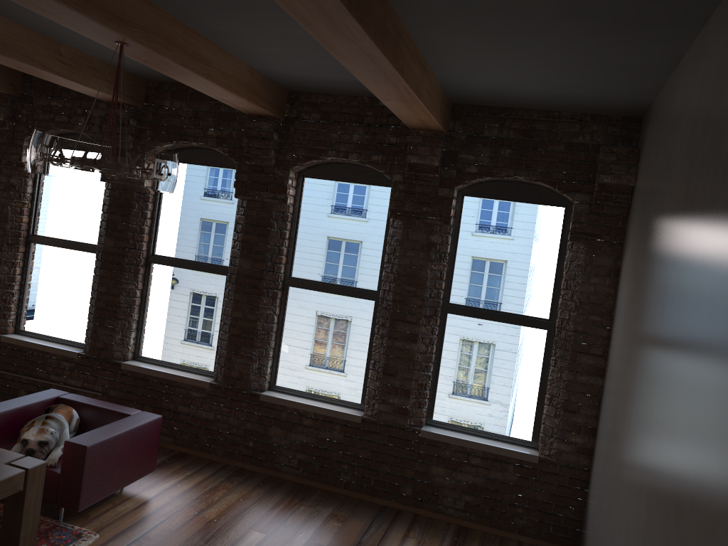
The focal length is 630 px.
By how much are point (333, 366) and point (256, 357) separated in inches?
27.8

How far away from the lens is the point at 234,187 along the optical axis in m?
5.70

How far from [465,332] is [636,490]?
96.8 inches

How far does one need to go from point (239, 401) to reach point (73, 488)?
1.73 metres

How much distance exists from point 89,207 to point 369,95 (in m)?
3.17

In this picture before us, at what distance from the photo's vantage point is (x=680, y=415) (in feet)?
7.53

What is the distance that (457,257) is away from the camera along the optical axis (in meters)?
5.36

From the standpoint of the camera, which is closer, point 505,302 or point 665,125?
point 665,125

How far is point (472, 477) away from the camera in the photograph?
5.09m

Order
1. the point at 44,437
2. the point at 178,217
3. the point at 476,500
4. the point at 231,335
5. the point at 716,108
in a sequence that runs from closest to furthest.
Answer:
1. the point at 716,108
2. the point at 44,437
3. the point at 476,500
4. the point at 231,335
5. the point at 178,217

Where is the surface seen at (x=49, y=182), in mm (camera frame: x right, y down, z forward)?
(-3280, -642, 6565)

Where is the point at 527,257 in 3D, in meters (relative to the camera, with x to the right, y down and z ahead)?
(1.35, 0.11, 5.20)

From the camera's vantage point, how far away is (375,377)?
5379mm

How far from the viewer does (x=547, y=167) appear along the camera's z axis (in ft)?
16.2

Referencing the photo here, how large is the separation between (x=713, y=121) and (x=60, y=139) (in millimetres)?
3027

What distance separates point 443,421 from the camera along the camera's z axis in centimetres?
534

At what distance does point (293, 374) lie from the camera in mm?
5731

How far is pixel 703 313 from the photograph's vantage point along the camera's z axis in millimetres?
2181

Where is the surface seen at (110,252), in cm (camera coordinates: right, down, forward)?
(-246, 9, 611)

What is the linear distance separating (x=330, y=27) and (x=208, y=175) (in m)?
3.52

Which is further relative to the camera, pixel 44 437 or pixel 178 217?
pixel 178 217

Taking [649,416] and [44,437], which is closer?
[649,416]

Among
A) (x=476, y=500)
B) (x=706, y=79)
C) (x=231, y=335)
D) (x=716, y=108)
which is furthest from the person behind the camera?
(x=231, y=335)
